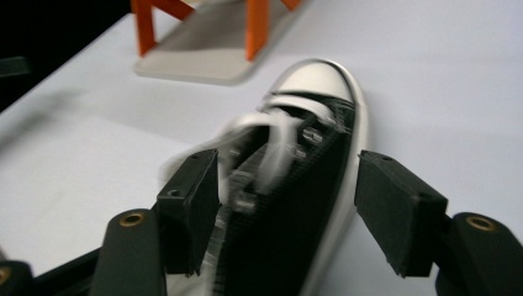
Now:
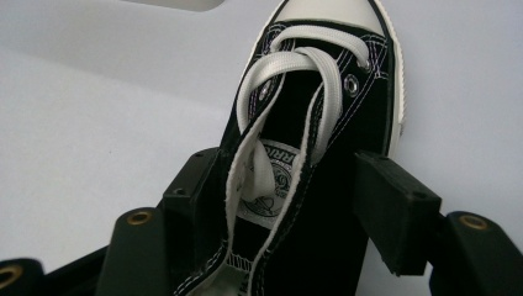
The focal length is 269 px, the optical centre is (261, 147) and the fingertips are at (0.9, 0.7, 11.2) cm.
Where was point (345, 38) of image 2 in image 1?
[309, 103]
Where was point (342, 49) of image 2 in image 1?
[305, 111]
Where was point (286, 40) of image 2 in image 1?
[268, 105]
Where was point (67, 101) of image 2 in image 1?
[130, 153]
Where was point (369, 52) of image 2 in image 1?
[333, 113]
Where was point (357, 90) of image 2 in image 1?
[321, 141]
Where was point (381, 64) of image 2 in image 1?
[346, 122]
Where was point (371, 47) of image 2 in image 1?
[337, 110]
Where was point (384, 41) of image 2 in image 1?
[350, 105]
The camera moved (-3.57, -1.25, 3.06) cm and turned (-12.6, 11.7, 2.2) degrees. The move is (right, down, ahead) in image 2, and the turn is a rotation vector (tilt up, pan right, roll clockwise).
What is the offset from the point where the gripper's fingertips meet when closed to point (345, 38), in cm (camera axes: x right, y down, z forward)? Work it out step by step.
In image 1: (309, 103)
Lens distortion: small
Without the rotation = (309, 103) rotated by (12.6, -11.7, -2.2) degrees = (252, 39)
Shift in x = 252 - 345 = -93 px
Pixels from centre = 252 - 261 = -9 px
Depth = (focal length · move right - pixels from centre · move ahead) / shift = (269 · (-3.57) - (-9) · 3.06) / (-93) = (-960.33 - (-27.54)) / (-93) = -932.79 / (-93) = 10.0 cm
Right of the camera = (x - centre x) · depth / focal length = (345 - 261) · 10.0 / 269 = 3.1 cm
Down from the camera = (y - centre y) · depth / focal length = (38 - 147) · 10.0 / 269 = -4.1 cm
From the fingertips = (right, down, depth) - fingertips = (3.1, -4.1, 10.0) - (0.9, 0.7, 11.2) = (2.2, -4.8, -1.2) cm
Between the fingers? no
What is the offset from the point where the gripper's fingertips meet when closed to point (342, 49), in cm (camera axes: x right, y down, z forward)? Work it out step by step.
In image 1: (305, 111)
Lens distortion: small
Without the rotation = (305, 111) rotated by (12.6, -11.7, -2.2) degrees = (248, 48)
Shift in x = 248 - 342 = -94 px
Pixels from centre = 248 - 261 = -13 px
Depth = (focal length · move right - pixels from centre · move ahead) / shift = (269 · (-3.57) - (-13) · 3.06) / (-94) = (-960.33 - (-39.78)) / (-94) = -920.55 / (-94) = 9.8 cm
Right of the camera = (x - centre x) · depth / focal length = (342 - 261) · 9.8 / 269 = 3.0 cm
Down from the camera = (y - centre y) · depth / focal length = (49 - 147) · 9.8 / 269 = -3.6 cm
From the fingertips = (right, down, depth) - fingertips = (3.0, -3.6, 9.8) - (0.9, 0.7, 11.2) = (2.1, -4.3, -1.4) cm
Between the fingers? no
